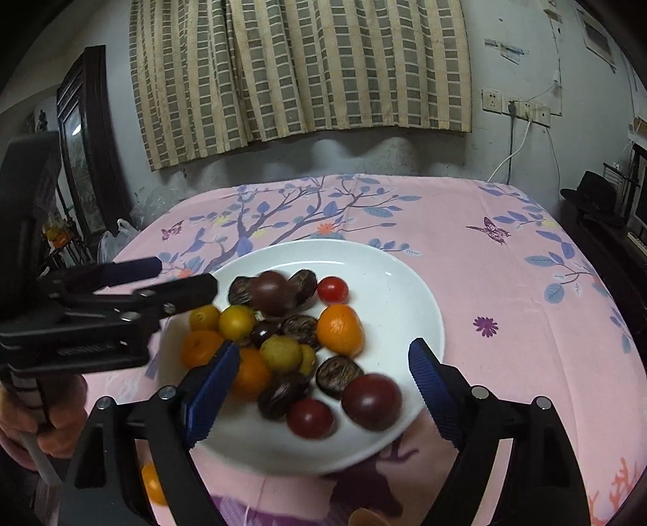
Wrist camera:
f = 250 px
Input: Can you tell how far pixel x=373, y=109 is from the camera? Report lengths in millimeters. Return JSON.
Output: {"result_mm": 709}
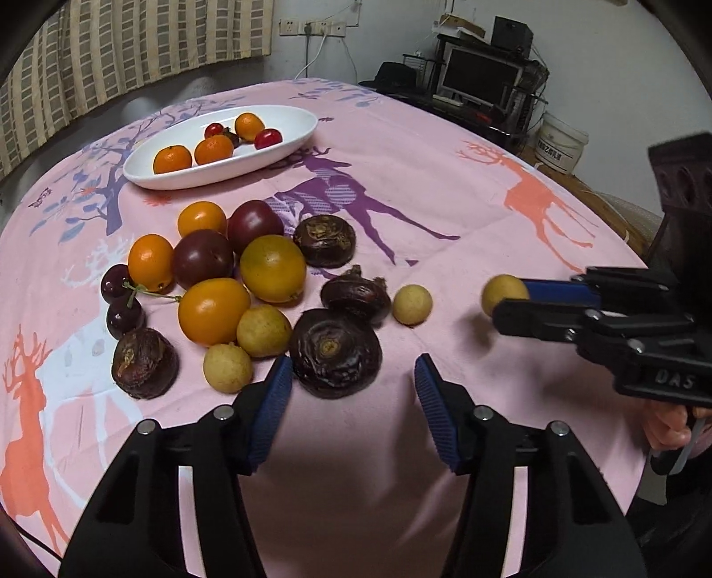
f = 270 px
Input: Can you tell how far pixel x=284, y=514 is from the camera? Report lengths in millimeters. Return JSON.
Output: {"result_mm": 88}
